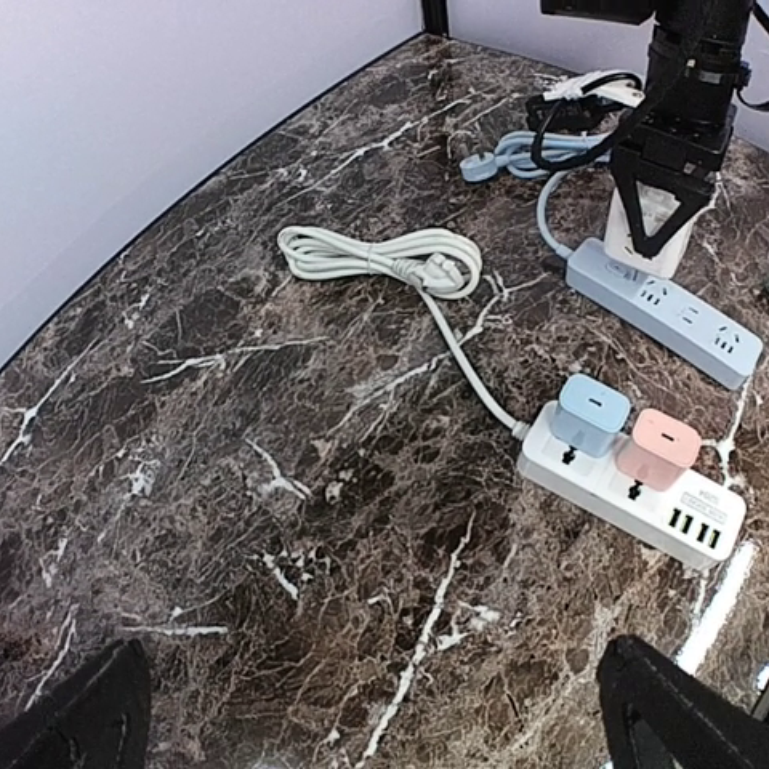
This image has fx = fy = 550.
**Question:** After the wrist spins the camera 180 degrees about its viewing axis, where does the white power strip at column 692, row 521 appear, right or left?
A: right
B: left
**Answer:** B

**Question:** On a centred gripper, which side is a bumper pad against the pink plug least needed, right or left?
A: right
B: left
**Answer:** B

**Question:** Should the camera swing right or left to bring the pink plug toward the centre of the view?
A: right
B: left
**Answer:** A

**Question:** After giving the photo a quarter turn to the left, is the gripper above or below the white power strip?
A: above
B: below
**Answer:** B

